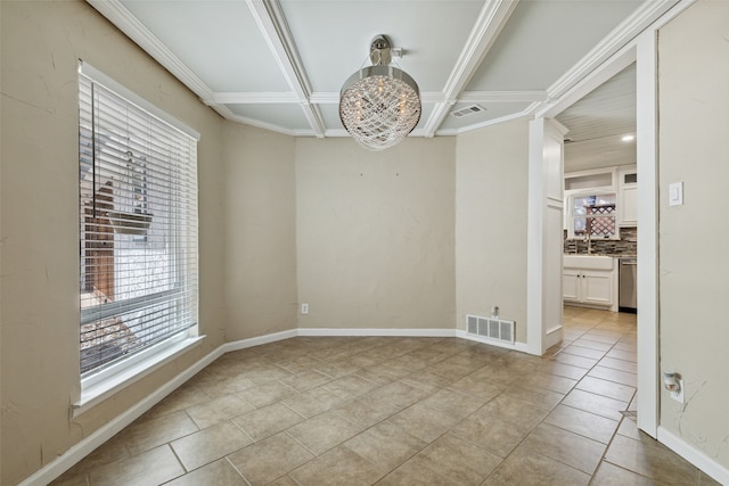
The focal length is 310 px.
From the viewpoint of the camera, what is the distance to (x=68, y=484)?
1396 mm

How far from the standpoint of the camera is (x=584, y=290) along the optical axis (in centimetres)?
519

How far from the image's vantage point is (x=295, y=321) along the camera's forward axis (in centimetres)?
367

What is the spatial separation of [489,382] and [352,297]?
1.75 m

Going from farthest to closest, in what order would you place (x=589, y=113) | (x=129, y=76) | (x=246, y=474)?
(x=589, y=113) > (x=129, y=76) > (x=246, y=474)

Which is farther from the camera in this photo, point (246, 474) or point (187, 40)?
point (187, 40)

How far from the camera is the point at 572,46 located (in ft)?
6.70

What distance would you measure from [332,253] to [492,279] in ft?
6.04

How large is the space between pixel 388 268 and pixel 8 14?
324 cm

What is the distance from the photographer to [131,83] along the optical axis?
1937 millimetres

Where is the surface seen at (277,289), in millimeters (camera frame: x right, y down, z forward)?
(-994, 533, 3504)

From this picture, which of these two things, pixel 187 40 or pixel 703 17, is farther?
pixel 187 40

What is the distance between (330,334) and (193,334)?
59.3 inches

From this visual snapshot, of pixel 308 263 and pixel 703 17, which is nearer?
pixel 703 17

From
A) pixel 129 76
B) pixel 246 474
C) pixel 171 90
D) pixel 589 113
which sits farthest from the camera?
pixel 589 113

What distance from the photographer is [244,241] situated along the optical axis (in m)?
3.23

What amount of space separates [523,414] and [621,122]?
315 cm

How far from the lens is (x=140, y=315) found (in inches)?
81.8

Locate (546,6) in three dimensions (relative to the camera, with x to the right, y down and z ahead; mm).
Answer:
(1001, -1305, 1691)

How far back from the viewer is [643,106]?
5.94 ft

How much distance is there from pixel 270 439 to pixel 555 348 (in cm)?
294

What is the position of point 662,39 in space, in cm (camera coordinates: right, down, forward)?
(168, -115, 173)

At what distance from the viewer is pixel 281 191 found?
3.53m
